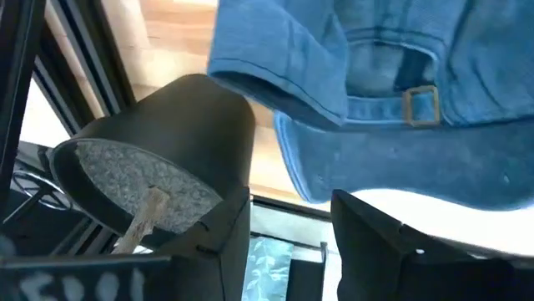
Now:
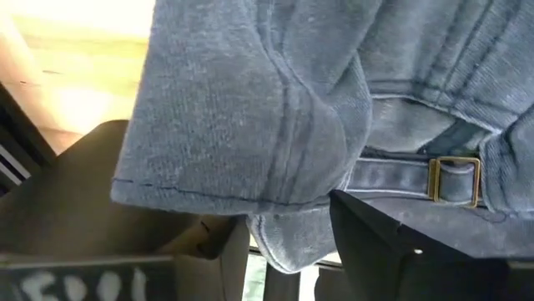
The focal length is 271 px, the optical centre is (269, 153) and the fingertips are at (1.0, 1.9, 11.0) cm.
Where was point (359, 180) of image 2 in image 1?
[353, 113]
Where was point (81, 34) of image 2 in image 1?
[179, 7]
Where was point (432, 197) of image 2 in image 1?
[408, 122]
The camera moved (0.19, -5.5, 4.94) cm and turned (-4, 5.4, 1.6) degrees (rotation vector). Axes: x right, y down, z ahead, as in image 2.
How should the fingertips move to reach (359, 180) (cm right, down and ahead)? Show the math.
Match in image 1: (353, 113)
Lens distortion: small
Corrected for the turn = (353, 113) rotated by (4, -5.4, -1.6) degrees = (325, 93)
Parallax in y = 93 - 180 = -87 px
Pixels from centre = 93 - 153 = -60 px
Depth = (focal length * move down - pixels from centre * move ahead) / parallax = (271 * (-5.5) - (-60) * 4.94) / (-87) = (-1490.5 - (-296.4)) / (-87) = -1194.1 / (-87) = 13.7 cm
Right of the camera = (x - centre x) * depth / focal length = (359 - 269) * 13.7 / 271 = 4.5 cm
Down from the camera = (y - centre y) * depth / focal length = (180 - 153) * 13.7 / 271 = 1.4 cm
Offset = (right, down, depth) - fingertips = (4.5, 1.4, 13.7) - (1.0, 1.9, 11.0) = (3.5, -0.5, 2.7) cm
Is that point where the fingertips would close? no
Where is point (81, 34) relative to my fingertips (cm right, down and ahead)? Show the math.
Match in image 1: (179, 7)
Lens distortion: small
Corrected for the turn = (179, 7) rotated by (4, -5.4, -1.6) degrees = (140, -22)
Parallax in x = 140 - 81 = 59 px
Pixels from centre = 140 - 269 = -129 px
Depth = (focal length * move right - pixels from centre * move ahead) / parallax = (271 * 0.19 - (-129) * 4.94) / 59 = (51.49 - (-637.26)) / 59 = 688.75 / 59 = 11.7 cm
Right of the camera = (x - centre x) * depth / focal length = (81 - 269) * 11.7 / 271 = -8.1 cm
Down from the camera = (y - centre y) * depth / focal length = (34 - 153) * 11.7 / 271 = -5.1 cm
Offset = (right, down, depth) - fingertips = (-8.1, -5.1, 11.7) - (1.0, 1.9, 11.0) = (-9.1, -7.0, 0.7) cm
Is that point where the fingertips would close? no
